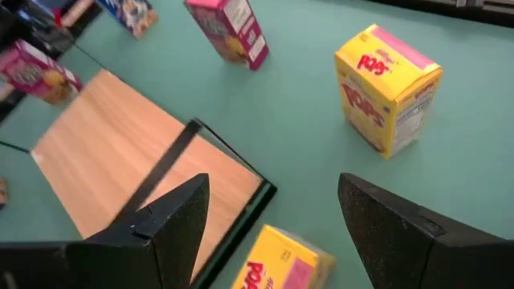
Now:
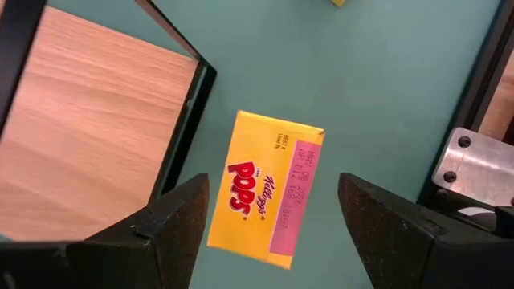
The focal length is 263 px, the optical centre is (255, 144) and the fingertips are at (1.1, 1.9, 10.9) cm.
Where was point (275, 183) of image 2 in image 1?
[274, 285]
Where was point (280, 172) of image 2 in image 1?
[279, 278]
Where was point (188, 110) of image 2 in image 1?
[246, 213]
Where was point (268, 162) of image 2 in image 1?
[273, 268]
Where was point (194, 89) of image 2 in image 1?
[255, 198]
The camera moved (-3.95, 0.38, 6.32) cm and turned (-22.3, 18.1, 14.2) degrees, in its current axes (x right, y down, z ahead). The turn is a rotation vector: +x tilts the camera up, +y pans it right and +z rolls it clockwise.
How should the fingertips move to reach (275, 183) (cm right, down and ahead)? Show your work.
In image 1: (274, 285)
Lens distortion: small
Corrected for the turn = (274, 285) rotated by (22.3, -18.1, -14.2) degrees = (211, 174)
Parallax in x = 211 - 275 = -64 px
Pixels from centre = 211 - 255 = -44 px
Depth = (focal length · move right - pixels from centre · move ahead) / parallax = (263 · (-3.95) - (-44) · 6.32) / (-64) = (-1038.85 - (-278.08)) / (-64) = -760.77 / (-64) = 11.9 cm
Right of the camera = (x - centre x) · depth / focal length = (275 - 255) · 11.9 / 263 = 0.9 cm
Down from the camera = (y - centre y) · depth / focal length = (183 - 144) · 11.9 / 263 = 1.8 cm
Offset = (right, down, depth) - fingertips = (0.9, 1.8, 11.9) - (1.1, 1.9, 10.9) = (-0.2, -0.1, 1.0) cm
If I closed now, would that point be between the fingertips? maybe
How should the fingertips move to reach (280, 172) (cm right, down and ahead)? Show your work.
In image 1: (279, 278)
Lens distortion: small
Corrected for the turn = (279, 278) rotated by (22.3, -18.1, -14.2) degrees = (214, 167)
Parallax in x = 214 - 280 = -66 px
Pixels from centre = 214 - 255 = -41 px
Depth = (focal length · move right - pixels from centre · move ahead) / parallax = (263 · (-3.95) - (-41) · 6.32) / (-66) = (-1038.85 - (-259.12)) / (-66) = -779.73 / (-66) = 11.8 cm
Right of the camera = (x - centre x) · depth / focal length = (280 - 255) · 11.8 / 263 = 1.1 cm
Down from the camera = (y - centre y) · depth / focal length = (172 - 144) · 11.8 / 263 = 1.3 cm
Offset = (right, down, depth) - fingertips = (1.1, 1.3, 11.8) - (1.1, 1.9, 10.9) = (0.0, -0.6, 0.9) cm
If I closed now, would that point be between the fingertips? maybe
